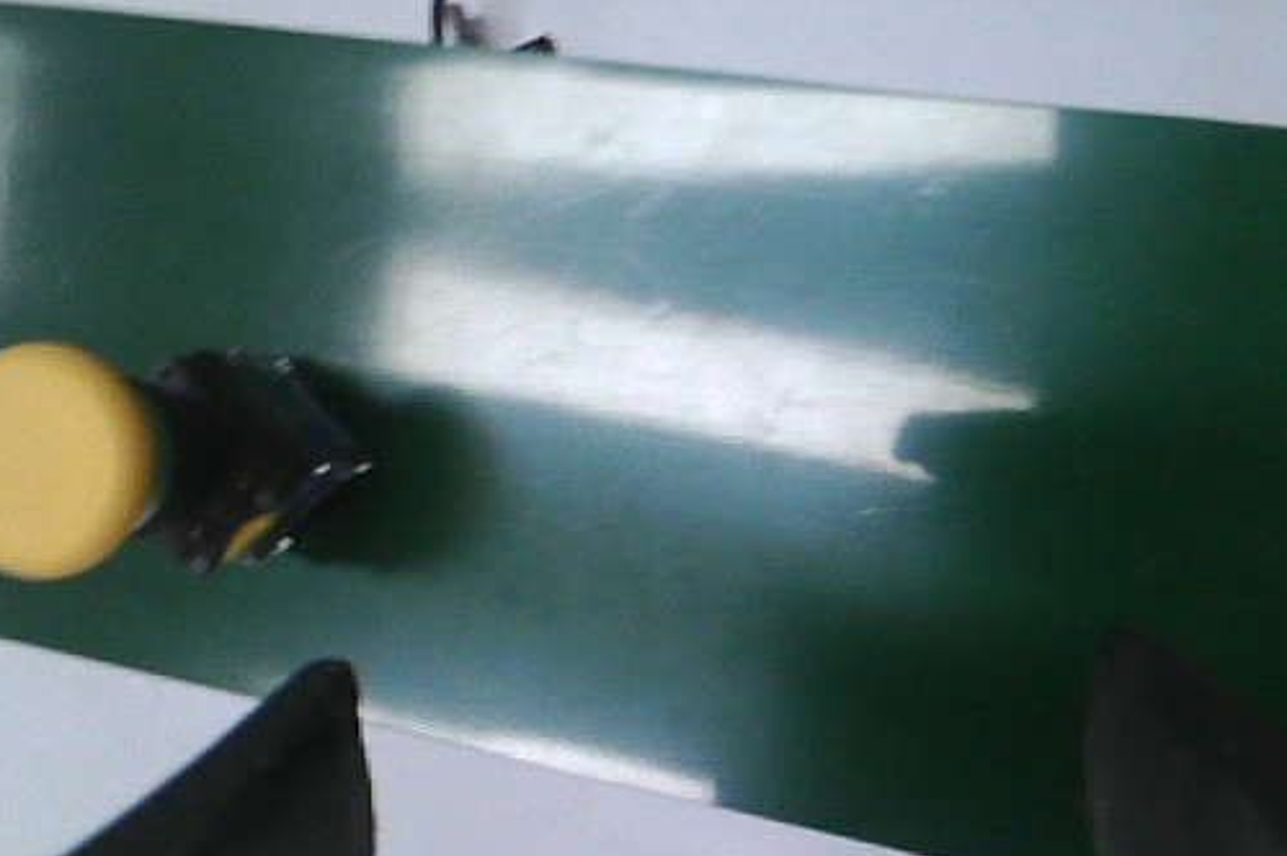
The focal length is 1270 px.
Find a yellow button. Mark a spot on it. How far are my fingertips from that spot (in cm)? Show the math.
Where the fingertips would meet: pixel (747, 746), depth: about 11.7 cm
Yellow button: pixel (42, 439), depth: about 19.4 cm
Ahead = object depth - fingertip depth = 19.4 - 11.7 = 7.7 cm
Right of the fingertips: about -10.5 cm
Down from the fingertips: about -2.6 cm
Total distance = sqrt(ahead^2 + right^2 + down^2) = sqrt(7.7^2 + (-10.5)^2 + (-2.6)^2) = 13.3 cm
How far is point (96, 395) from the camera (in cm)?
19.4
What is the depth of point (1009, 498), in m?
0.241
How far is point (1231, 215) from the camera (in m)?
0.234
